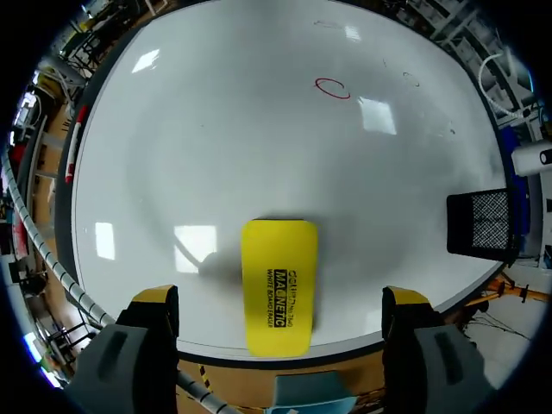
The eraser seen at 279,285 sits 11.2 centimetres from the camera.
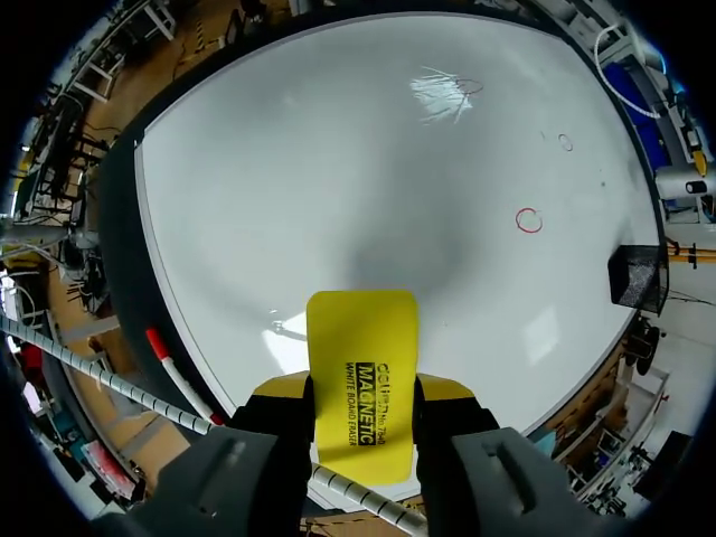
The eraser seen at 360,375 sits 8.7 centimetres from the camera.
